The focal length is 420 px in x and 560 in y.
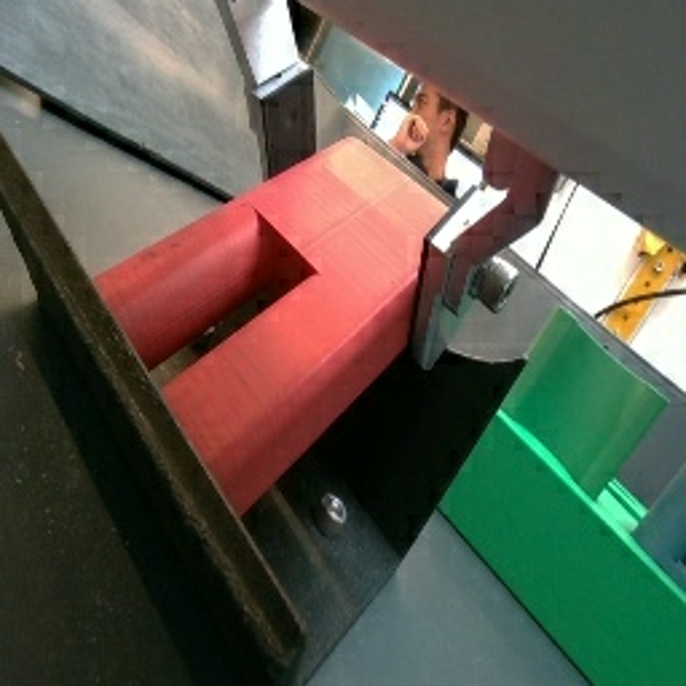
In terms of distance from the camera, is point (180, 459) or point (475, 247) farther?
point (475, 247)

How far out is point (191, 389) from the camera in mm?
94

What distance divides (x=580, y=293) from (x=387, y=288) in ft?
1.893

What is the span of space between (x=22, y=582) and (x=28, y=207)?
0.194 ft

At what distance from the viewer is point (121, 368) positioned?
74 mm

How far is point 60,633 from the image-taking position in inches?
2.96

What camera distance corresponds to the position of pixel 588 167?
0.070 metres

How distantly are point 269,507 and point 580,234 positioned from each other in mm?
639

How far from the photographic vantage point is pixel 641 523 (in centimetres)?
20.8

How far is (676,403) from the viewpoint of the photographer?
0.465m

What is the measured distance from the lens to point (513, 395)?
223 mm

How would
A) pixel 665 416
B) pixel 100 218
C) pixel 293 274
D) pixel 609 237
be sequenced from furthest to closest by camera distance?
pixel 609 237 > pixel 665 416 > pixel 100 218 > pixel 293 274

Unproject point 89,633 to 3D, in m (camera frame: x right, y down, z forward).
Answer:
(-0.046, 0.041, 0.078)

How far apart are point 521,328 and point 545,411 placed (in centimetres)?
33.2

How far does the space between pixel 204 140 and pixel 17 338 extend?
29.4 cm

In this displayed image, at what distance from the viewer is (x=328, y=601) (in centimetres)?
11.2

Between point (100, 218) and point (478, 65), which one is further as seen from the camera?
point (100, 218)

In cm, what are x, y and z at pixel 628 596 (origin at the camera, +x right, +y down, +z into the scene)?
(13.1, 8.5, 18.5)

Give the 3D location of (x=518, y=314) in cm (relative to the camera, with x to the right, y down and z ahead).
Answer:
(23.8, -2.8, 54.0)

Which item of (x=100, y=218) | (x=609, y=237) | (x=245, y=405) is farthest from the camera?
(x=609, y=237)

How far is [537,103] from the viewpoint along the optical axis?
0.069 meters

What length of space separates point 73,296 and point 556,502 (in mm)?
205
